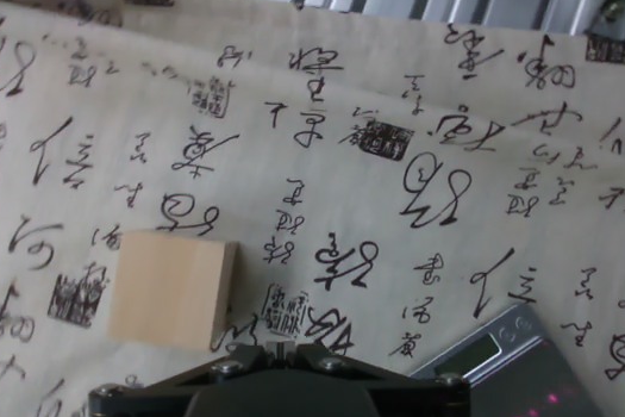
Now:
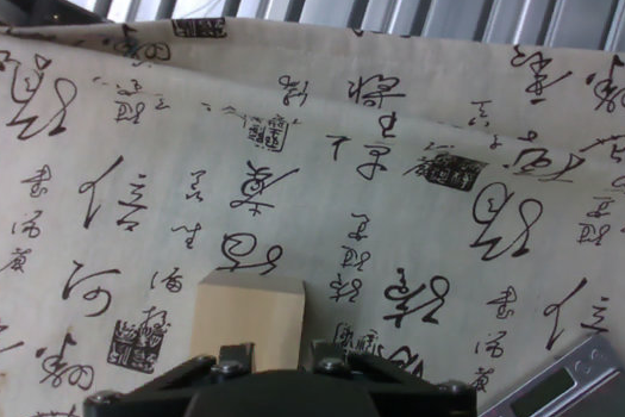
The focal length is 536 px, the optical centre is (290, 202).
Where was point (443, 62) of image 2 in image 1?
[379, 37]
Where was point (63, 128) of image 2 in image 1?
[20, 89]
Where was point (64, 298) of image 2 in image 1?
[10, 251]
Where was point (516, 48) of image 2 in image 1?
[449, 26]
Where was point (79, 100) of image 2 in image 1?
[36, 63]
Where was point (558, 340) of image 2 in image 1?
[486, 308]
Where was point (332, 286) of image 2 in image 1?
[266, 248]
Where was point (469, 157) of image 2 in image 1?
[396, 125]
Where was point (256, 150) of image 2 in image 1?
[199, 116]
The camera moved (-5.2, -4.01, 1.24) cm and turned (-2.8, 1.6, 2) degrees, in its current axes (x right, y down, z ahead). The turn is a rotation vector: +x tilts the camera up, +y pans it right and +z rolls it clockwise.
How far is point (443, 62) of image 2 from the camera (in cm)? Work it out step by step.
In image 1: (379, 37)
Lens distortion: small
Corrected for the turn = (379, 37) rotated by (2.8, -1.6, -2) degrees = (359, 6)
Parallax in x = 359 - 443 = -84 px
Pixels from centre = 359 - 290 = 69 px
Depth = (focal length * move right - pixels from centre * move ahead) / parallax = (536 * (-5.2) - 69 * 1.24) / (-84) = (-2787.2 - 85.56) / (-84) = -2872.76 / (-84) = 34.2 cm
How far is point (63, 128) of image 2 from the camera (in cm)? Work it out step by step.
In image 1: (20, 89)
Lens distortion: small
Corrected for the turn = (20, 89) rotated by (2.8, -1.6, -2) degrees = (-7, 69)
Parallax in x = -7 - 63 = -70 px
Pixels from centre = -7 - 290 = -297 px
Depth = (focal length * move right - pixels from centre * move ahead) / parallax = (536 * (-5.2) - (-297) * 1.24) / (-70) = (-2787.2 - (-368.28)) / (-70) = -2418.92 / (-70) = 34.6 cm
